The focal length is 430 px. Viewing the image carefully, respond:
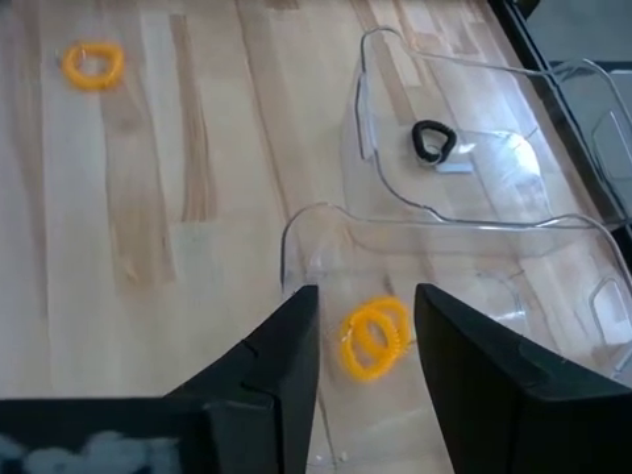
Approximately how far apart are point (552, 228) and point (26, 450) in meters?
0.486

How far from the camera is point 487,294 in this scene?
392 millimetres

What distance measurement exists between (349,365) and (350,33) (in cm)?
36.9

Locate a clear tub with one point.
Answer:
[311, 231]

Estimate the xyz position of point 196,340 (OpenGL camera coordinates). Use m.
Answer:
(-0.088, -0.077, -0.324)

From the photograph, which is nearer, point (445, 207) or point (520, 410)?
point (520, 410)

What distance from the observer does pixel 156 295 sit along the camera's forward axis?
0.330 meters

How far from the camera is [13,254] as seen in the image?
32.1 centimetres

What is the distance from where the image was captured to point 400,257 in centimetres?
38.8

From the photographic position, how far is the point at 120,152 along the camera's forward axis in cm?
37.0

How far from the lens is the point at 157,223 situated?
353 mm

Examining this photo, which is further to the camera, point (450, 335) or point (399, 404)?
point (399, 404)

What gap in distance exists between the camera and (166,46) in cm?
42.4

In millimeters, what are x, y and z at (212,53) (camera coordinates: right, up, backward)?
(-104, 185, -434)

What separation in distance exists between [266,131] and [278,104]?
0.115ft

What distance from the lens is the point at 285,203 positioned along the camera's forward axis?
38.4 centimetres

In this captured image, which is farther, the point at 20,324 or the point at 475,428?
the point at 20,324

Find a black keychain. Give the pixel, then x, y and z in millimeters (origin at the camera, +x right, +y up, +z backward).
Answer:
(432, 140), at (123, 102, -446)

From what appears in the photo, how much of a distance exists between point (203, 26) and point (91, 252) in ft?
0.856
